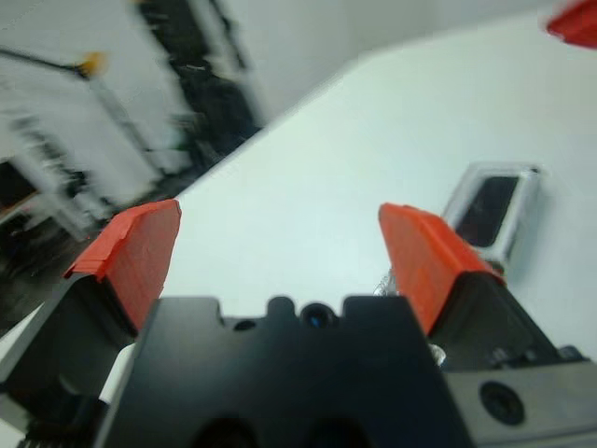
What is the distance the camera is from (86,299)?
0.07 m

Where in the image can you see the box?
(494, 208)

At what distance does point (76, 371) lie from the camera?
6.8 centimetres

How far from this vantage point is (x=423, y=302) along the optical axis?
0.300 ft

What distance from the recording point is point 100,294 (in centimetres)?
7.7

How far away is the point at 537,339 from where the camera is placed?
57mm
